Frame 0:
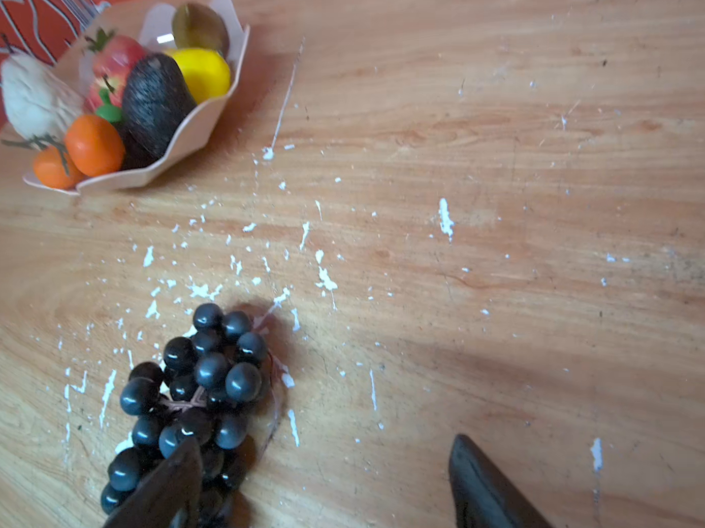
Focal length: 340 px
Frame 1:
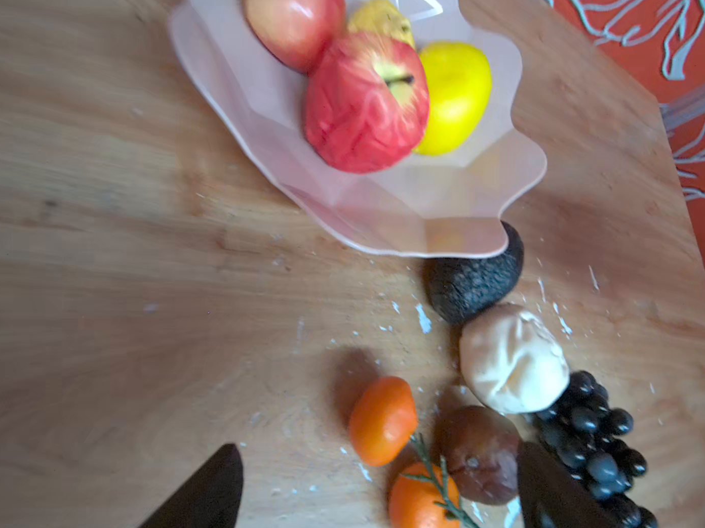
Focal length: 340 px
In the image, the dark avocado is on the right.
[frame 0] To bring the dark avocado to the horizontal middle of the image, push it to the right.
